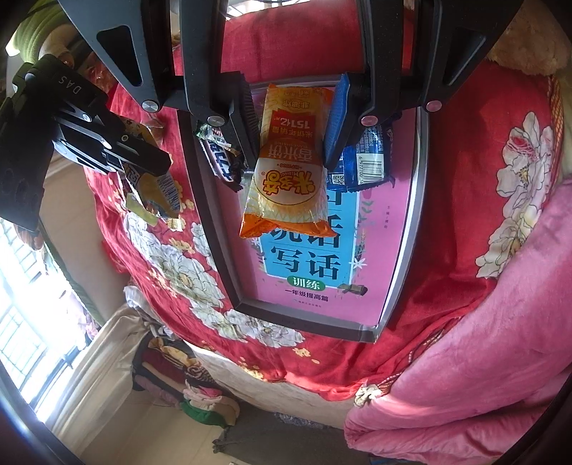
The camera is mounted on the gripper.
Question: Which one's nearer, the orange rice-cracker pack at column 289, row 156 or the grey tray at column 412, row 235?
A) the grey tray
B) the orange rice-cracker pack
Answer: B)

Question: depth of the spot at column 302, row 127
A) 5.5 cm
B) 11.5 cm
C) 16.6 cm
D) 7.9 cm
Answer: B)

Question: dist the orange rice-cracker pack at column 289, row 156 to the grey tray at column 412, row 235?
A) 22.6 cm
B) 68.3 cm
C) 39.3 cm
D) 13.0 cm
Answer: D)

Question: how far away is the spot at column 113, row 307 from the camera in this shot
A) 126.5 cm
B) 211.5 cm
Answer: A)

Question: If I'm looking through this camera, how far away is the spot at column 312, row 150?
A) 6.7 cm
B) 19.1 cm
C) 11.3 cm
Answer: C)

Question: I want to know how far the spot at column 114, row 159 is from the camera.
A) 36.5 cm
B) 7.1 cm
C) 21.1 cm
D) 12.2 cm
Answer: D)

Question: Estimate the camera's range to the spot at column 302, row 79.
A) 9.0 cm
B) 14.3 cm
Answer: B)

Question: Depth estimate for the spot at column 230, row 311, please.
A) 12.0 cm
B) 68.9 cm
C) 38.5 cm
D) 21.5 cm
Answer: C)

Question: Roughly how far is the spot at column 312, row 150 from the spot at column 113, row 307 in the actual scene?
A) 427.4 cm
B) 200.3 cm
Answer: B)

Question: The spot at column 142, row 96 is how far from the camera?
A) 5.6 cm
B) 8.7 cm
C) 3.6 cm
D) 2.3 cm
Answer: A)

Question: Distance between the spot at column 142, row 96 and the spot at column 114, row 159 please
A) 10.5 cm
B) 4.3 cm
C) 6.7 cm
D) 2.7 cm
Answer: A)

